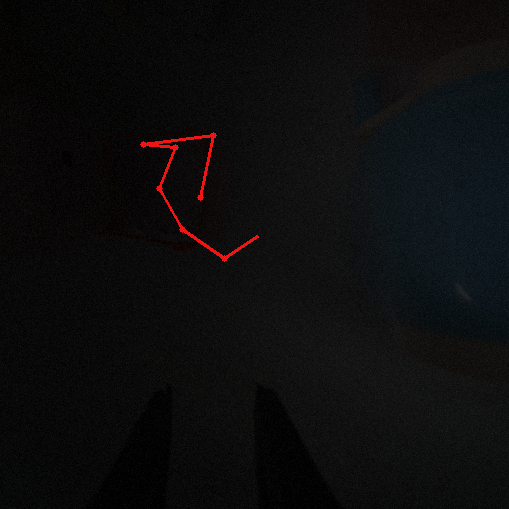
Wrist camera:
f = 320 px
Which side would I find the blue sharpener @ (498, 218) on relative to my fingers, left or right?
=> right
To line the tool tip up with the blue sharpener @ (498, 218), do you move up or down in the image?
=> up
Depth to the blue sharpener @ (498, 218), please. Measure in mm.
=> 72
